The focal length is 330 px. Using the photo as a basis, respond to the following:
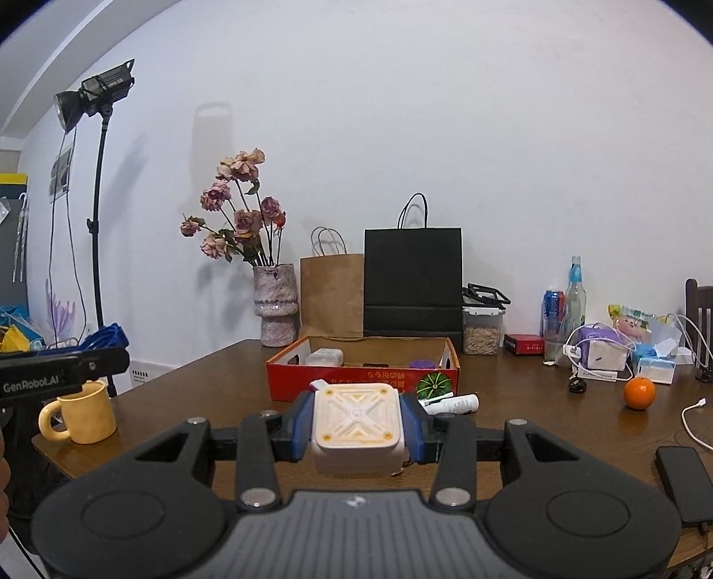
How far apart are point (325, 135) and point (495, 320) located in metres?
0.745

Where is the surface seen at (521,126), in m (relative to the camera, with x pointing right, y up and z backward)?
(0.477, 0.569, -0.760)

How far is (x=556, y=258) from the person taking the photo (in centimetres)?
80.8

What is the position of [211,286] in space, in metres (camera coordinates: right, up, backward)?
(-0.529, 0.128, -1.116)

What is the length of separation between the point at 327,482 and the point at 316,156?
922 mm

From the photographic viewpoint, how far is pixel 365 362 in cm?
76.5

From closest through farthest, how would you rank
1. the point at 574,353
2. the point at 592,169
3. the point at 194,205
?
the point at 574,353
the point at 592,169
the point at 194,205

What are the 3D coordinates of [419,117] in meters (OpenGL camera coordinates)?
(0.182, 0.603, -0.834)

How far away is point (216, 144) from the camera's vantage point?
3.327ft

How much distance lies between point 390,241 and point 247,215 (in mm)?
379

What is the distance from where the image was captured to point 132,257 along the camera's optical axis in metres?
1.211

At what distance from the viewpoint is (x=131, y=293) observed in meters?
1.245

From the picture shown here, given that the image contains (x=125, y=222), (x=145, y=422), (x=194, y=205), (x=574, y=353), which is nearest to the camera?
(x=145, y=422)

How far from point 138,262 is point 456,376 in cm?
135.6

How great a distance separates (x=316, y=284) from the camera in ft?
3.135

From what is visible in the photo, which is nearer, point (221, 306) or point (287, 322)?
point (287, 322)

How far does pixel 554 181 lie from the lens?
76.7 centimetres

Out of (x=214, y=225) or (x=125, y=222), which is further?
(x=125, y=222)

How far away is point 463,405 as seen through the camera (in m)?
0.486

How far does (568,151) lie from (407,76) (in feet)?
1.762

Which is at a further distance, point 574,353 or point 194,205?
point 194,205

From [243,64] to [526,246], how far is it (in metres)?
1.199

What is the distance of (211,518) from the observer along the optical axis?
4.7cm
